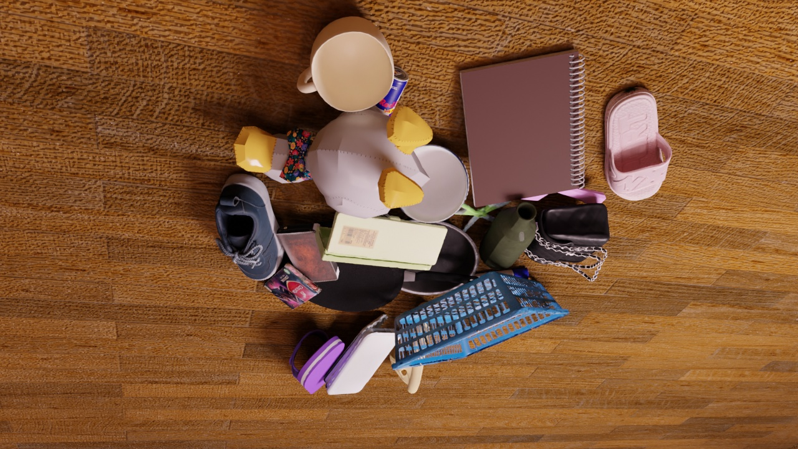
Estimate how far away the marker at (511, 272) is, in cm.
114.4
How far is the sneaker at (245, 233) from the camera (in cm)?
90.7
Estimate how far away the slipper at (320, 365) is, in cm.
121.6
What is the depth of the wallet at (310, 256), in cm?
94.6
